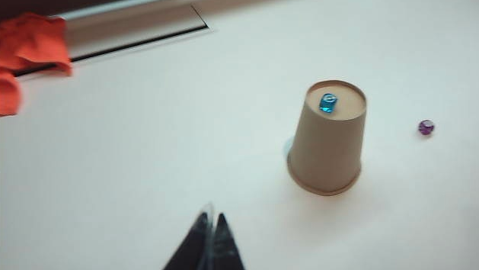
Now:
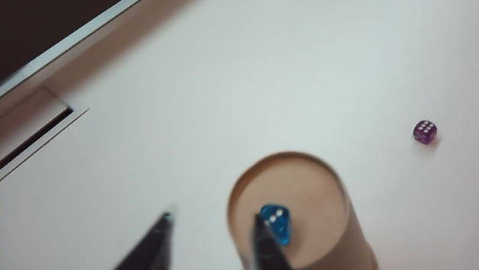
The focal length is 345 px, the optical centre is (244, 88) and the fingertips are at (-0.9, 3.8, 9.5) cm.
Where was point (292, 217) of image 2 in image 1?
[336, 104]
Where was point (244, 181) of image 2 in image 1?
[321, 84]
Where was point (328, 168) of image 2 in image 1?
[363, 96]
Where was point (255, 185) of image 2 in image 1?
[326, 88]
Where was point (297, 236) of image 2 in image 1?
[335, 112]
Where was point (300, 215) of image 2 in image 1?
[340, 106]
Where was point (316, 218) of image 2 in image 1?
[347, 110]
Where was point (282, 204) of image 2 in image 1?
[335, 96]
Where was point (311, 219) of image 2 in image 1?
[344, 109]
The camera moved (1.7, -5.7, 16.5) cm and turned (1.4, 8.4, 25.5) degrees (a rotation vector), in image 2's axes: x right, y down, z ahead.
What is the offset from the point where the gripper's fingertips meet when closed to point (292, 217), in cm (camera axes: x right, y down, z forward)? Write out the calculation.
Match in image 1: (336, 104)
Lens distortion: small
Corrected for the turn = (336, 104) rotated by (-1.4, -8.4, -25.5) degrees = (285, 82)
Disparity in y = 82 − 217 = -135 px
Pixels from centre = 82 − 88 = -6 px
Depth = (focal length × move down − pixels from centre × move ahead) ÷ disparity = (345 × (-5.7) − (-6) × 16.5) ÷ (-135) = (-1966.5 − (-99)) ÷ (-135) = -1867.5 ÷ (-135) = 13.8 cm
Right of the camera = (x − centre x) × depth ÷ focal length = (292 − 244) × 13.8 ÷ 345 = 1.9 cm
Down from the camera = (y − centre y) × depth ÷ focal length = (217 − 88) × 13.8 ÷ 345 = 5.2 cm
Offset = (right, down, depth) − fingertips = (1.9, 5.2, 13.8) − (-0.9, 3.8, 9.5) = (2.8, 1.4, 4.3) cm
Between the fingers? no
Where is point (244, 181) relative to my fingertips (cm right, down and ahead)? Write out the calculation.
Match in image 1: (321, 84)
Lens distortion: small
Corrected for the turn = (321, 84) rotated by (-1.4, -8.4, -25.5) degrees = (264, 71)
Disparity in y = 71 − 181 = -110 px
Pixels from centre = 71 − 88 = -17 px
Depth = (focal length × move down − pixels from centre × move ahead) ÷ disparity = (345 × (-5.7) − (-17) × 16.5) ÷ (-110) = (-1966.5 − (-280.5)) ÷ (-110) = -1686 ÷ (-110) = 15.3 cm
Right of the camera = (x − centre x) × depth ÷ focal length = (244 − 244) × 15.3 ÷ 345 = 0.0 cm
Down from the camera = (y − centre y) × depth ÷ focal length = (181 − 88) × 15.3 ÷ 345 = 4.1 cm
Offset = (right, down, depth) − fingertips = (0.0, 4.1, 15.3) − (-0.9, 3.8, 9.5) = (0.9, 0.3, 5.8) cm
Between the fingers? no
